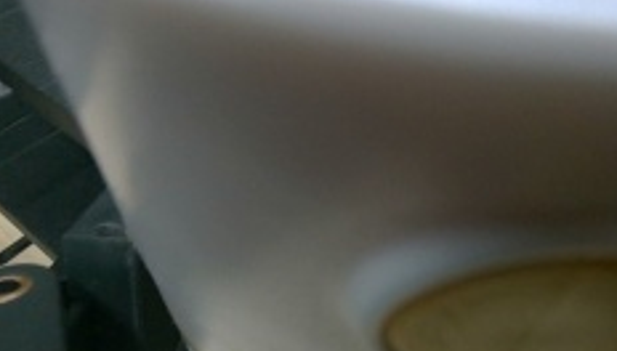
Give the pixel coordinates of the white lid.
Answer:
[429, 81]

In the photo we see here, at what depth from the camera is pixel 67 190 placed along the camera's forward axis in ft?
1.22

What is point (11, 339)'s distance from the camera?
0.205ft

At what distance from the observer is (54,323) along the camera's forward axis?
0.212 feet

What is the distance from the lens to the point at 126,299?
0.256 feet

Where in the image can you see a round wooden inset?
(551, 317)

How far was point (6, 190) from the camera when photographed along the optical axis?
1.228 feet

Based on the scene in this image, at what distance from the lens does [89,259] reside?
0.255 ft
